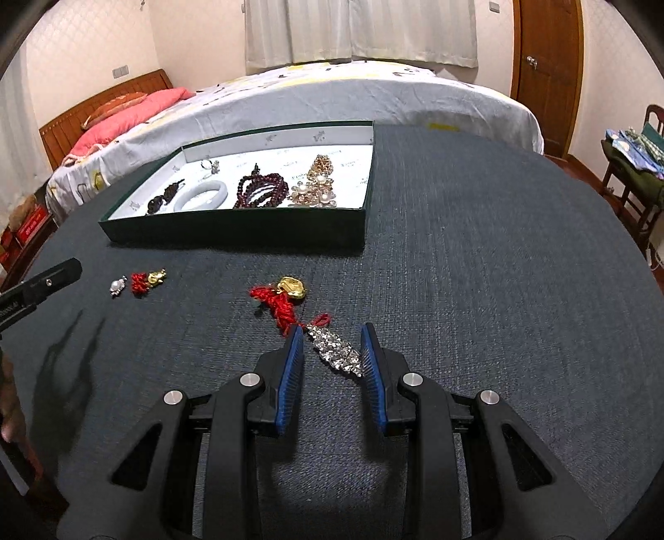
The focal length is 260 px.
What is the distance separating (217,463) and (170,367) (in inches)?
4.66

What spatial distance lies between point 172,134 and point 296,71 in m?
0.82

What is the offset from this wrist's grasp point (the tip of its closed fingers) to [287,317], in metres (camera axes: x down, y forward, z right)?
(-0.009, 0.008, -0.025)

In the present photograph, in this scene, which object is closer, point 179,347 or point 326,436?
point 326,436

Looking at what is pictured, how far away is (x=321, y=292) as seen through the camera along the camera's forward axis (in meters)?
0.16

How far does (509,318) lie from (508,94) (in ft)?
7.30

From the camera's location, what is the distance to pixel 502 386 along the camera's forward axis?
0.11 meters

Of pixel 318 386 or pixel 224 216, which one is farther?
pixel 224 216

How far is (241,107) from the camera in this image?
1.583 ft

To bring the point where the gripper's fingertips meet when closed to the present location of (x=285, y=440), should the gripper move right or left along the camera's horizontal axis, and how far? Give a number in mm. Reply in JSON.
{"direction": "left", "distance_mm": 24}

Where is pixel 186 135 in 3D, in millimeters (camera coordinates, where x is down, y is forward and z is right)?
(-347, 527, -380)

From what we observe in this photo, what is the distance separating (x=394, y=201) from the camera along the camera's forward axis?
0.745 ft

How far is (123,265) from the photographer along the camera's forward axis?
8.16 inches

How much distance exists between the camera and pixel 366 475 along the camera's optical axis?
87 millimetres

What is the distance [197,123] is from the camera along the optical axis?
0.51 metres

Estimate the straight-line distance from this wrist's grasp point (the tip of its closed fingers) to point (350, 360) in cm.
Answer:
1.4

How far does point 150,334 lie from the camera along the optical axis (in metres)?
0.15

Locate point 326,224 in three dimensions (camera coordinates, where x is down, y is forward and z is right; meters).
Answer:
(-0.029, 0.172, -0.004)

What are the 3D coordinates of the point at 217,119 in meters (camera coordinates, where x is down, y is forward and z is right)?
(-0.360, 0.502, -0.278)

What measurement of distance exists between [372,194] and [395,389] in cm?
19.6

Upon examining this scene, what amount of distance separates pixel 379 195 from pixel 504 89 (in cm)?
212.1

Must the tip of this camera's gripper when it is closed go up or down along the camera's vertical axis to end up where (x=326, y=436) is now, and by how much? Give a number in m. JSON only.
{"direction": "down", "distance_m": 0.044}

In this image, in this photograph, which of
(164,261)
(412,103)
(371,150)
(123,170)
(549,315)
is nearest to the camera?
(549,315)

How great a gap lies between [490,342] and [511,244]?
10.1 centimetres

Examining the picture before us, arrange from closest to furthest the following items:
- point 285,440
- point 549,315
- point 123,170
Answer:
point 285,440, point 549,315, point 123,170

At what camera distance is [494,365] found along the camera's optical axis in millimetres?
115
